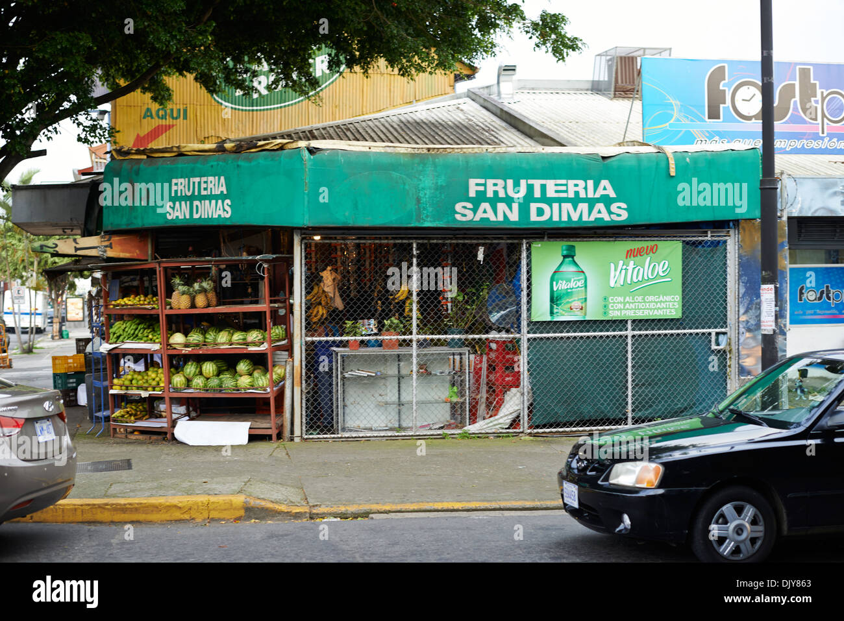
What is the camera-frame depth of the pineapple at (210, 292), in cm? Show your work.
Opposite edges: (206, 279), (214, 306)
Physical size across the view: about 39.3 cm
Size in the image = sqrt((214 - 206)^2 + (306 - 279)^2) = 28 px
Focal length: about 750 px
Depth = focal length * physical size / size in the image = 750 * 39.3 / 28 = 1052.7 cm
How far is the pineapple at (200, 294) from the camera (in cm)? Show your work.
Opposite edges: (199, 280), (204, 308)
Physical size across the view: about 38.1 cm
Size in the image = sqrt((204 - 199)^2 + (308 - 280)^2) = 28 px
Depth = focal length * physical size / size in the image = 750 * 38.1 / 28 = 1020.5 cm
